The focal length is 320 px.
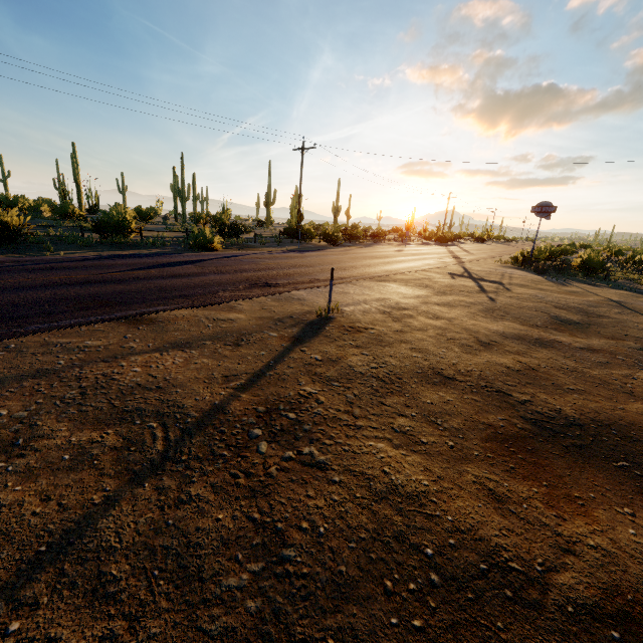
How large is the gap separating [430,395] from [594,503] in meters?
1.96

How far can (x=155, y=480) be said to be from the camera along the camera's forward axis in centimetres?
269

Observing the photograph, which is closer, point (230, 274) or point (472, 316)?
point (472, 316)

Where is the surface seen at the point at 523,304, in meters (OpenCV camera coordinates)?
(6.98, -0.57, 11.09)

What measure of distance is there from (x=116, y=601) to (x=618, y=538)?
3.77 meters

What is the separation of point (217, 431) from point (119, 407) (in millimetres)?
1178

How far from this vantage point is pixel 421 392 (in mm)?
4625

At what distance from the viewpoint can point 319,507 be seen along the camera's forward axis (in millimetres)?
2576

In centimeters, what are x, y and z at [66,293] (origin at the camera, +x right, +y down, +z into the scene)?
(-564, -61, 712)

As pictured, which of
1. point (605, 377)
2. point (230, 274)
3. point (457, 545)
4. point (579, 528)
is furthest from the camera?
point (230, 274)

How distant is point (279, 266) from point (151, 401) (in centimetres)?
1051

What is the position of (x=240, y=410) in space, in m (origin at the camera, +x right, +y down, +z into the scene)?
(-0.94, 1.03, 3.73)

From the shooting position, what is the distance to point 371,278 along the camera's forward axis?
1266 centimetres

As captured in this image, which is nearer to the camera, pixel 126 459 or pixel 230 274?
pixel 126 459

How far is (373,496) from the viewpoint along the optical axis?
276 centimetres

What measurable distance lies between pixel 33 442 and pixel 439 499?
370 centimetres

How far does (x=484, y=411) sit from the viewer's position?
4.36 m

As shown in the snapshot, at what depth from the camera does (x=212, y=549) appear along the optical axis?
7.17 feet

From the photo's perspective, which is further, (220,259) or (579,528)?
(220,259)

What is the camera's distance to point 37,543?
213 centimetres

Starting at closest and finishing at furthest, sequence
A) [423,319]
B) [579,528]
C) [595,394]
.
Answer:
[579,528] < [595,394] < [423,319]

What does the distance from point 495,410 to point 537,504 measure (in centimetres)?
161

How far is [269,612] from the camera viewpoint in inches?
74.2
